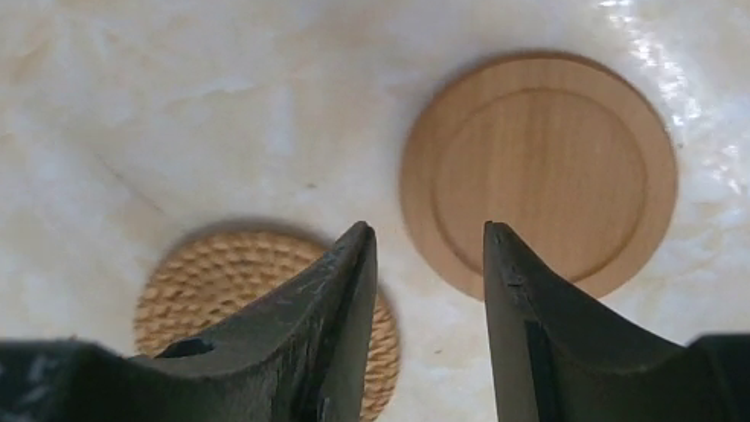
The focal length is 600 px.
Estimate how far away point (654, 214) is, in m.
0.194
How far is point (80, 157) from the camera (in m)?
0.208
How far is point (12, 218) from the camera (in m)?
0.217
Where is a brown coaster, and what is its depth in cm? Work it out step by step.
Position in the image: (544, 145)
Edges: (401, 177), (675, 173)
Size in the image = sqrt((675 - 401)**2 + (177 - 173)**2) = 274 px
Real size ~ 8.8 cm
Distance from the camera = focal length * real size / size in the image = 600 * 8.8 / 274 = 19.3 cm
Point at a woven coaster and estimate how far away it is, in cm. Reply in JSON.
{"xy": [212, 276], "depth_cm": 21.2}
